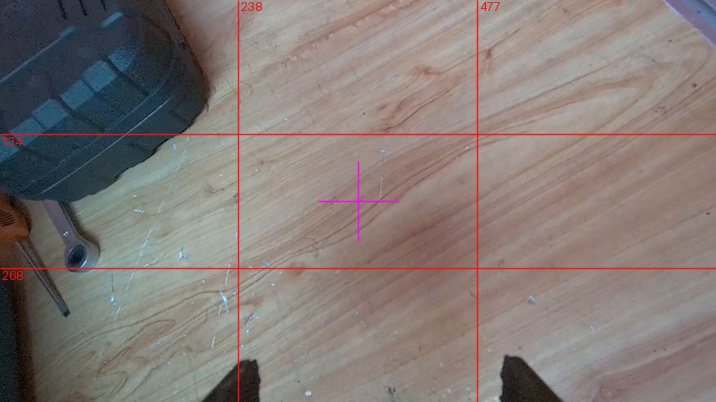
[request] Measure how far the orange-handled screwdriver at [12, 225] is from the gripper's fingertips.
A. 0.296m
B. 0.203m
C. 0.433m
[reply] A
